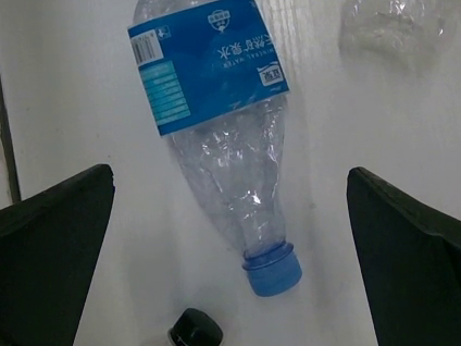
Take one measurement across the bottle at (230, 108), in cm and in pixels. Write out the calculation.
Real size ≈ 7.8 cm
Edge pixels: (161, 133), (287, 88)
Size in pixels = √((287 − 161)² + (133 − 88)²) = 134 px
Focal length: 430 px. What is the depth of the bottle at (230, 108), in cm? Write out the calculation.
Distance from the camera = focal length × real size ÷ size in pixels = 430 × 7.8 ÷ 134 = 25.0 cm
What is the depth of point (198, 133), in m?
0.280
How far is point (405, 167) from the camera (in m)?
0.276
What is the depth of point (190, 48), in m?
0.241
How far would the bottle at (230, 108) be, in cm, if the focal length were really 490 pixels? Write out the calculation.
Distance from the camera = focal length × real size ÷ size in pixels = 490 × 7.8 ÷ 134 = 28.5 cm
